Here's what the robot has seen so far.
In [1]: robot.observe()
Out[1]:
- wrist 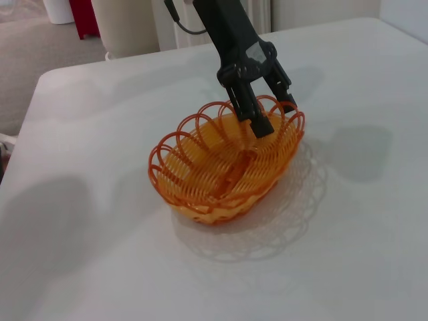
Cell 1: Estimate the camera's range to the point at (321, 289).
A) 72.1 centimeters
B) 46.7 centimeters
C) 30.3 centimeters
C
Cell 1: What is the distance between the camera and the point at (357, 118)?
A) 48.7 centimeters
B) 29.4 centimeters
A
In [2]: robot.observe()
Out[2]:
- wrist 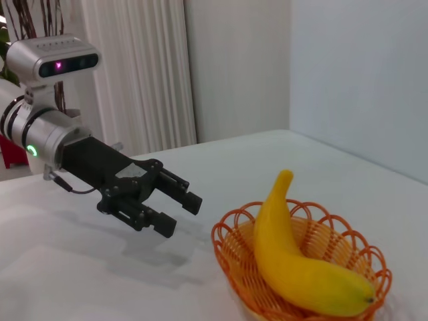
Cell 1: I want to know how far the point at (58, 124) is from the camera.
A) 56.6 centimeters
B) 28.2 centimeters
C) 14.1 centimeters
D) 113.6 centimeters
A
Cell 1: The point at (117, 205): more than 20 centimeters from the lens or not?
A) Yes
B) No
A
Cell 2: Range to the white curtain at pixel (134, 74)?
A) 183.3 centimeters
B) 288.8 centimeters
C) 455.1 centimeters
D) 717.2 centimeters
A
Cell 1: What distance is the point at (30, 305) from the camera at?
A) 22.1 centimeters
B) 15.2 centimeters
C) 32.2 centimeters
C
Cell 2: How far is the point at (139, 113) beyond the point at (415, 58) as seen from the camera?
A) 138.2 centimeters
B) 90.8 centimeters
A
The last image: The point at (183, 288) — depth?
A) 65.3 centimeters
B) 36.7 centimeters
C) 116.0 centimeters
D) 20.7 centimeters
B
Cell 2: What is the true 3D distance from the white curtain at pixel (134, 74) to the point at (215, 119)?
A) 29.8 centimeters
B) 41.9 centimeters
B
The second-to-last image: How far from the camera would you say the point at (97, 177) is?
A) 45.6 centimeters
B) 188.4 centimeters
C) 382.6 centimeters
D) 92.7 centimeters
A
